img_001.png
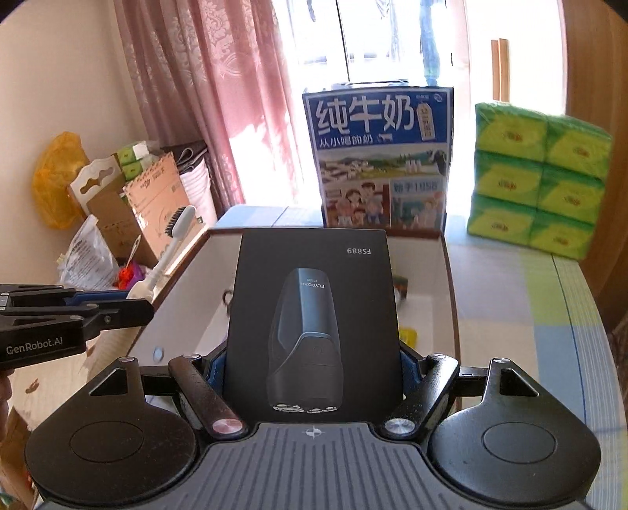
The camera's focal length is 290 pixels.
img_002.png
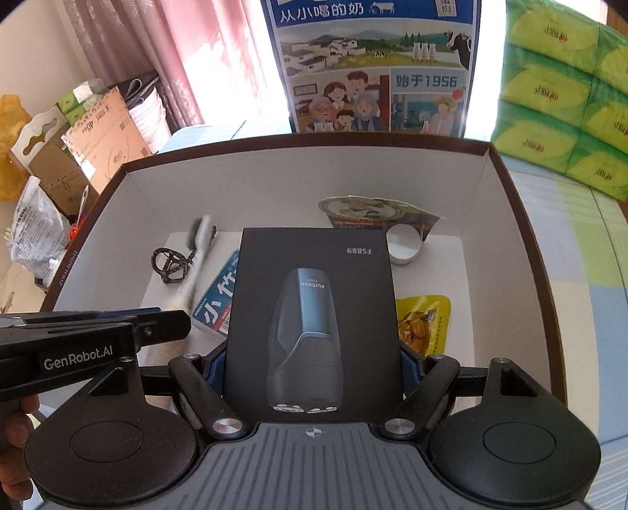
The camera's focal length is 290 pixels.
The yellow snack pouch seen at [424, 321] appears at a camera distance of 21 cm.
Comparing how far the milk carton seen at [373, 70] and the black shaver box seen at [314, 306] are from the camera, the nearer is the black shaver box.
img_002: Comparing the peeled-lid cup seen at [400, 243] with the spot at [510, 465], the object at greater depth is the peeled-lid cup seen at [400, 243].
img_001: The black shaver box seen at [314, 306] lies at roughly 12 cm from the camera.
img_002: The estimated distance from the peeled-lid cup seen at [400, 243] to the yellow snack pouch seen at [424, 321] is 7 cm.
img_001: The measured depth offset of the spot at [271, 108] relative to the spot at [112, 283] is 32 cm.
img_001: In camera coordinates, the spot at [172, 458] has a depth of 4 cm.
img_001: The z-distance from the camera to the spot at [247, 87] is 125 cm.
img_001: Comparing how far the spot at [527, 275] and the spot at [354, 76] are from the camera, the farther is the spot at [354, 76].
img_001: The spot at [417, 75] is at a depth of 142 cm.
